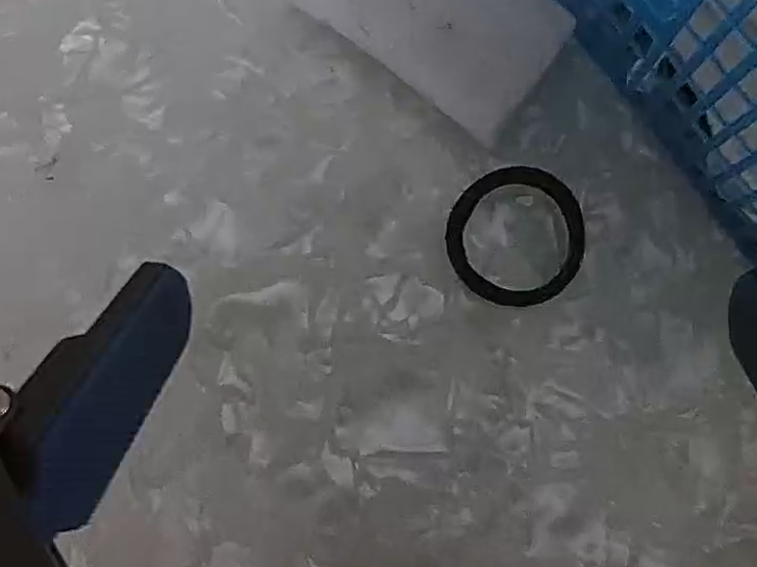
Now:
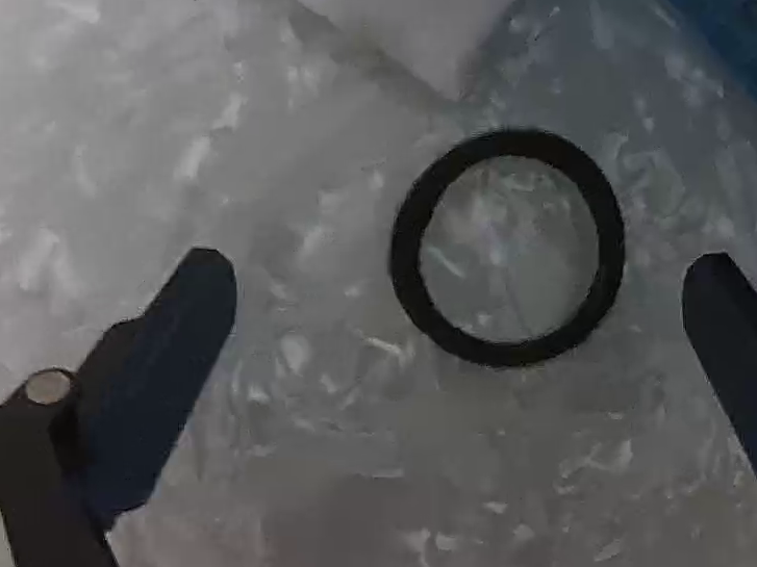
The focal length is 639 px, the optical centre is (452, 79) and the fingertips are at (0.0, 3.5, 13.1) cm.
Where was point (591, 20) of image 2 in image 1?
[577, 108]
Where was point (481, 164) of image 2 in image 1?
[502, 187]
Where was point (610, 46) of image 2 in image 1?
[587, 125]
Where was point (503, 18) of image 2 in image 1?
[523, 102]
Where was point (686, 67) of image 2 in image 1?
[634, 142]
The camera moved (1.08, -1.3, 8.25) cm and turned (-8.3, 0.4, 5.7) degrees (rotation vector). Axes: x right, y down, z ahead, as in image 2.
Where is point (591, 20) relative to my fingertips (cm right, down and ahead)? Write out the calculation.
Same point in image 1: (577, 108)
Lens distortion: small
Corrected for the turn = (577, 108) rotated by (8.3, -0.4, -5.7) degrees = (571, 3)
Disparity in x = 571 − 591 = -20 px
Pixels from centre = 571 − 452 = 119 px
Depth = (focal length × move right − pixels from centre × move ahead) ÷ disparity = (639 × 1.08 − 119 × 8.25) ÷ (-20) = (690.12 − 981.75) ÷ (-20) = -291.63 ÷ (-20) = 14.6 cm
Right of the camera = (x − centre x) × depth ÷ focal length = (591 − 452) × 14.6 ÷ 639 = 3.2 cm
Down from the camera = (y − centre y) × depth ÷ focal length = (20 − 79) × 14.6 ÷ 639 = -1.3 cm
Offset = (right, down, depth) − fingertips = (3.2, -1.3, 14.6) − (0.0, 3.5, 13.1) = (3.2, -4.8, 1.5) cm
If I closed now, would that point be between the fingertips? no
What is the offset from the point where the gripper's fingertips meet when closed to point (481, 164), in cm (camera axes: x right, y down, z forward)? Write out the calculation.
Same point in image 1: (502, 187)
Lens distortion: small
Corrected for the turn = (502, 187) rotated by (8.3, -0.4, -5.7) degrees = (503, 88)
Disparity in y = 88 − 164 = -76 px
Pixels from centre = 88 − 79 = 9 px
Depth = (focal length × move down − pixels from centre × move ahead) ÷ disparity = (639 × (-1.3) − 9 × 8.25) ÷ (-76) = (-830.7 − 74.25) ÷ (-76) = -904.95 ÷ (-76) = 11.9 cm
Right of the camera = (x − centre x) × depth ÷ focal length = (481 − 452) × 11.9 ÷ 639 = 0.5 cm
Down from the camera = (y − centre y) × depth ÷ focal length = (164 − 79) × 11.9 ÷ 639 = 1.6 cm
Offset = (right, down, depth) − fingertips = (0.5, 1.6, 11.9) − (0.0, 3.5, 13.1) = (0.5, -1.9, -1.2) cm
If I closed now, would that point be between the fingertips? no
